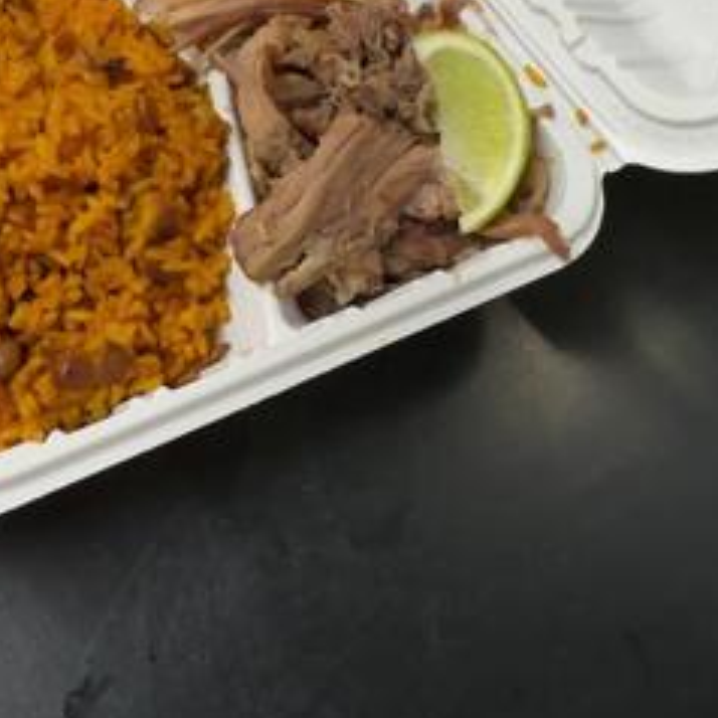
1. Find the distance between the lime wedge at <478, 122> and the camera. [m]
Around 0.265 m.
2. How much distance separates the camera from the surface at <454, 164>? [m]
About 0.263 m from the camera.
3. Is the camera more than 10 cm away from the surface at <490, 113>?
Yep.
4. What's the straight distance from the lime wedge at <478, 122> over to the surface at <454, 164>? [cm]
It's about 1.2 cm.
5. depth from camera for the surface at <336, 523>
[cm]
About 27.1 cm from the camera.
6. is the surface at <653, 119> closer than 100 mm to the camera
Nope.
